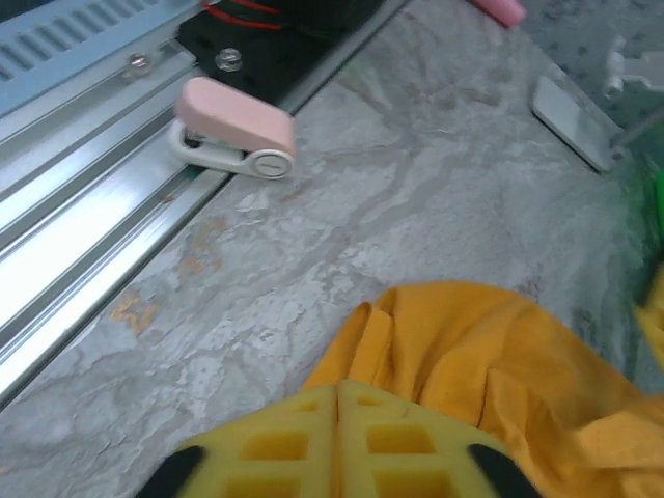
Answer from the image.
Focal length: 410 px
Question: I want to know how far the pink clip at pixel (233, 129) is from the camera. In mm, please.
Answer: ~196mm

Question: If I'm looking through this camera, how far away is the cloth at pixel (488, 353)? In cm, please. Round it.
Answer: ~23cm

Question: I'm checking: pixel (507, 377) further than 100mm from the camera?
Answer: yes

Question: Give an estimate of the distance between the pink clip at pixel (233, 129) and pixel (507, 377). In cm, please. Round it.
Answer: ~20cm

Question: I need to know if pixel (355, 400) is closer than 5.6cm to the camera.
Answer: no

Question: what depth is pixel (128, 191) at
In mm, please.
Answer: ~195mm

